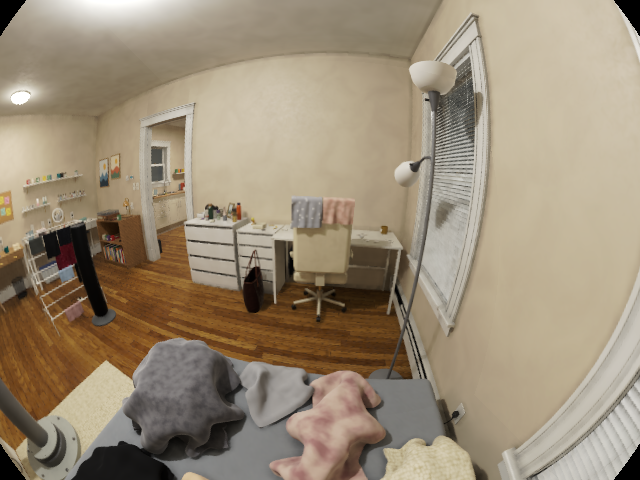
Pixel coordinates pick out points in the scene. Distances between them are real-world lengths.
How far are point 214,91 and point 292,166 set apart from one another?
1.488 m

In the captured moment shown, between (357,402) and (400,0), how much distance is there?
2418 mm

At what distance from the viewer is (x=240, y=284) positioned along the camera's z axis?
2547 millimetres

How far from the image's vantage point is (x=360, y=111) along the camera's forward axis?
84.83 inches

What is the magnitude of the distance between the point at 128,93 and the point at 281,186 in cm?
309.3

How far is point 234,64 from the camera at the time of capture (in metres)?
2.116

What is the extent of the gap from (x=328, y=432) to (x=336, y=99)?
8.759ft

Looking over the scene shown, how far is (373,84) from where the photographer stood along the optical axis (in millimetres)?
2039

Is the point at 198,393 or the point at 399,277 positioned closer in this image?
the point at 198,393

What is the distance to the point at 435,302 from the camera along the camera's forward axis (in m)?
1.265

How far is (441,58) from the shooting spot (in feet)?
3.547

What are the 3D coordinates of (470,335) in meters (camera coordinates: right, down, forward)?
(0.723, 0.459, 0.866)

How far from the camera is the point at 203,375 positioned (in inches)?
26.29

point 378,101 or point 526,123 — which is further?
point 378,101

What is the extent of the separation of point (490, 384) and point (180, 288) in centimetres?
302.7

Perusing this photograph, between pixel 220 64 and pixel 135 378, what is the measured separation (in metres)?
3.180

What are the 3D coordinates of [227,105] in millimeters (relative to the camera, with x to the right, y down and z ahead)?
(-1125, -1635, 2290)

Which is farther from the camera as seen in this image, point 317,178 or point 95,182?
point 95,182

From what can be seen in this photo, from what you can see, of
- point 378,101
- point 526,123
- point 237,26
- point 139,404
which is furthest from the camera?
point 378,101

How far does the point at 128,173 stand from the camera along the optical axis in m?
2.733

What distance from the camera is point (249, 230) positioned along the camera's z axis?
92.33 inches

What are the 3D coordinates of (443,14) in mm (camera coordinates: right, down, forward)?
(884, -1614, 880)

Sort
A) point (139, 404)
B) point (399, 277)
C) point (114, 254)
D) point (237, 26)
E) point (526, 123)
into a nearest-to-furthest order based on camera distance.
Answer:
point (139, 404), point (526, 123), point (237, 26), point (399, 277), point (114, 254)
